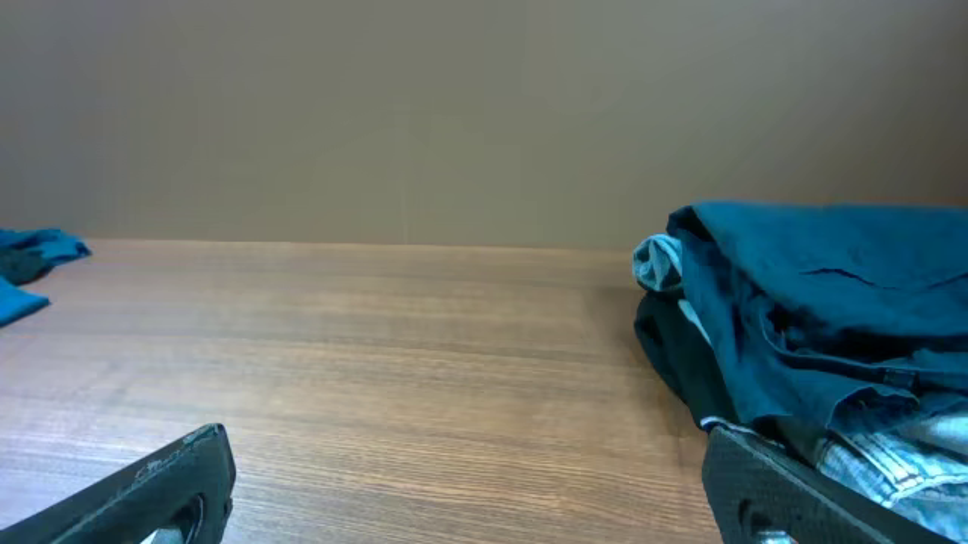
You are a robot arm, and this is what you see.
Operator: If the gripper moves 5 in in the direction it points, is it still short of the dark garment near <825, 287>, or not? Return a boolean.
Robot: true
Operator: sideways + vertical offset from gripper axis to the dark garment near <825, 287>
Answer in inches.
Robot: right: 8.4 in, then down: 2.5 in
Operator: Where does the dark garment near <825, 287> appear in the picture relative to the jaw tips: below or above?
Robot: above
